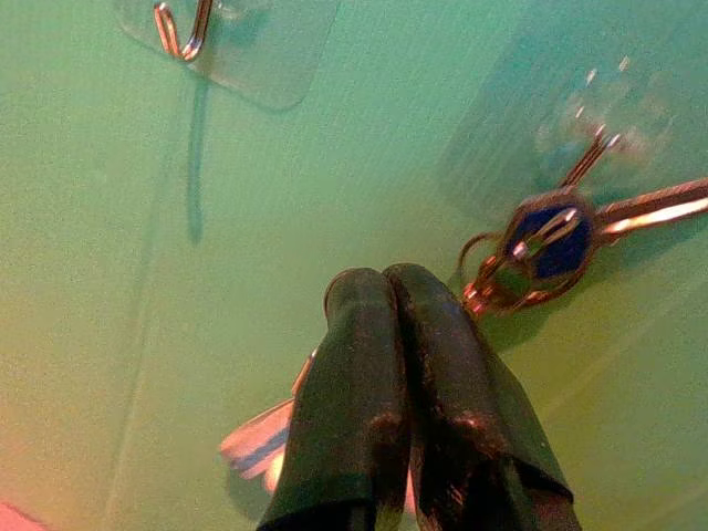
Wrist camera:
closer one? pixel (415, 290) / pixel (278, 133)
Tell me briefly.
Looks like pixel (415, 290).
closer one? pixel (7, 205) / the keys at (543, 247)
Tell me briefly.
Looks like the keys at (543, 247).
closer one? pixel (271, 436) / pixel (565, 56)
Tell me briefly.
Looks like pixel (565, 56).
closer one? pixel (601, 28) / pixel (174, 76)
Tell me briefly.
Looks like pixel (601, 28).
